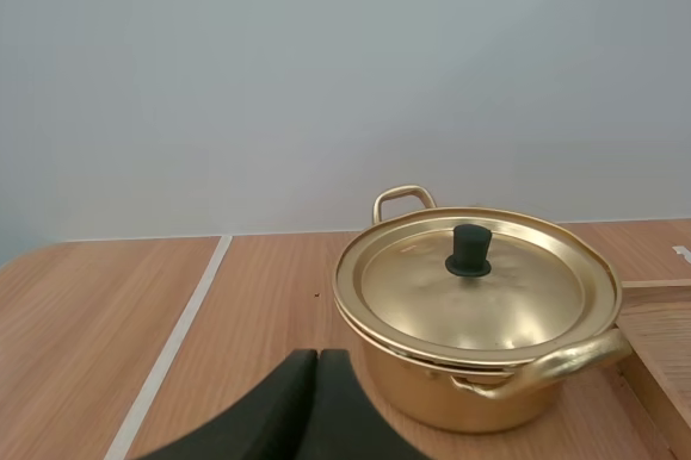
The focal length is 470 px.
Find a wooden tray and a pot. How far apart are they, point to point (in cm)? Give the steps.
Wooden tray: at (684, 325), depth ≈ 33.3 cm
Pot: at (476, 308), depth ≈ 25.8 cm
Gap in the image plane ≈ 17.0 cm
Depth gap = 33.3 − 25.8 = 7.5 cm
Distance = √(gap in the image plane² + depth gap²) = √(17.0² + 7.5²) = 18.6 cm
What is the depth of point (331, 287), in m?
0.413
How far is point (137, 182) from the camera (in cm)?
47.5
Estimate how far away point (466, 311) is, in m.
0.256
